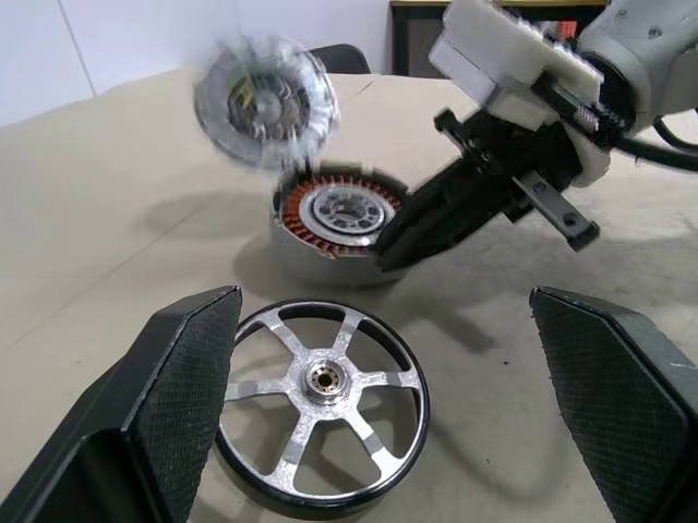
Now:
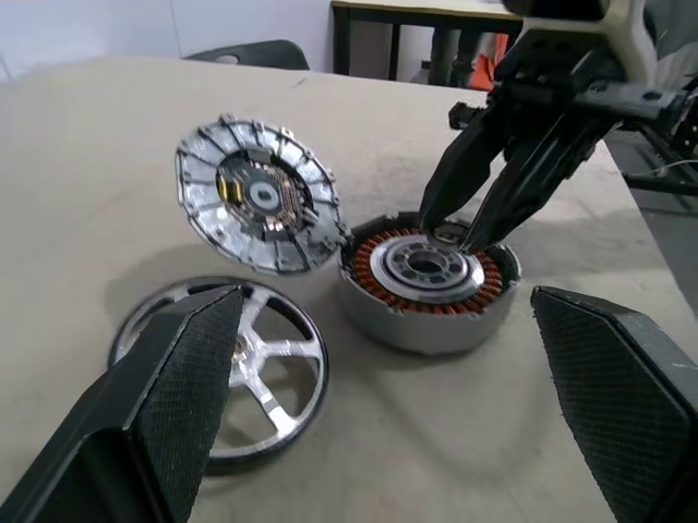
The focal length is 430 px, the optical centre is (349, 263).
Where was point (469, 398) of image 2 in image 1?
hidden
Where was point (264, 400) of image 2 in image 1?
[364, 436]
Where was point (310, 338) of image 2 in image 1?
[407, 367]
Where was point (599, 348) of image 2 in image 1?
on the gripper
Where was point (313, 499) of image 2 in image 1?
out of view
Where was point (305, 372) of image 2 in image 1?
[398, 399]
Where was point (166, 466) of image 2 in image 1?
on the gripper
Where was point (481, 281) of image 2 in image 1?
hidden
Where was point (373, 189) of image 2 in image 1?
hidden
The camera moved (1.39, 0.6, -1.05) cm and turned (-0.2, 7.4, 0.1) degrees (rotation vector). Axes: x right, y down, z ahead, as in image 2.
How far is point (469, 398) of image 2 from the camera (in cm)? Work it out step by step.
Same point in image 1: hidden, so can't triangulate
Depth by eye ≈ 15.0 cm
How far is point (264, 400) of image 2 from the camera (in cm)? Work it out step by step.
Same point in image 1: (364, 436)
Lens distortion: small
Corrected for the turn = (364, 436) rotated by (0.2, -7.4, -0.1) degrees = (309, 435)
Parallax in x = 309 - 264 = 45 px
Pixels from centre = 309 - 349 = -40 px
Depth = (focal length × move right - pixels from centre × move ahead) / parallax = (430 × 1.39 - (-40) × (-1.05)) / 45 = (597.7 - 42) / 45 = 555.7 / 45 = 12.3 cm
